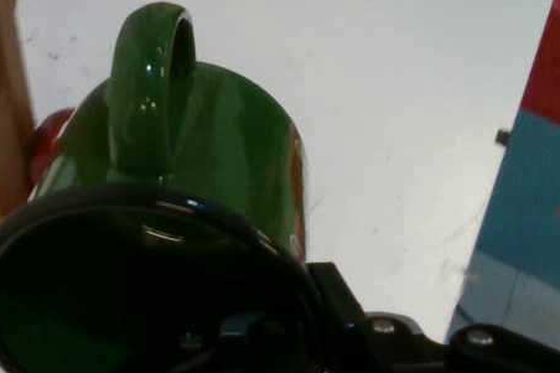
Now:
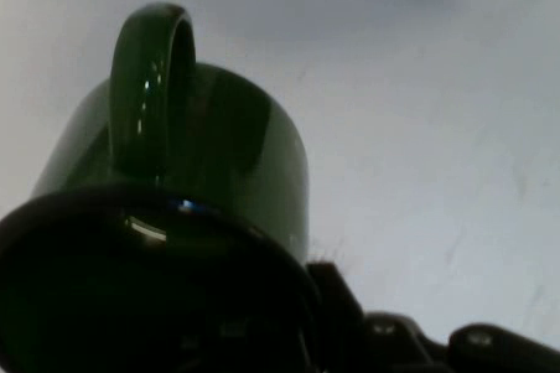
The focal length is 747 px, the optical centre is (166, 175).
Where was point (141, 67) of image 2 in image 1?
moved
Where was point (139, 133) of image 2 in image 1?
moved
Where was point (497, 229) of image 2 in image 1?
out of view
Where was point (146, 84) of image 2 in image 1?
moved
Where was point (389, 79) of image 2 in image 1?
out of view
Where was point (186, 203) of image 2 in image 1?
moved
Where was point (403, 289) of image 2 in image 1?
out of view
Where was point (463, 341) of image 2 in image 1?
on the gripper
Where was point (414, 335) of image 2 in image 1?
on the gripper
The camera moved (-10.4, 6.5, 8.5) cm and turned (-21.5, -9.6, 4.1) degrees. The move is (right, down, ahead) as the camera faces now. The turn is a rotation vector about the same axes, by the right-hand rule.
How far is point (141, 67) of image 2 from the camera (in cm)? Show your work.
Same point in image 1: it moved, so can't triangulate
Depth by eye ≈ 14.9 cm
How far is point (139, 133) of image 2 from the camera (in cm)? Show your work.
Same point in image 1: it moved, so can't triangulate
Depth by eye ≈ 14.5 cm
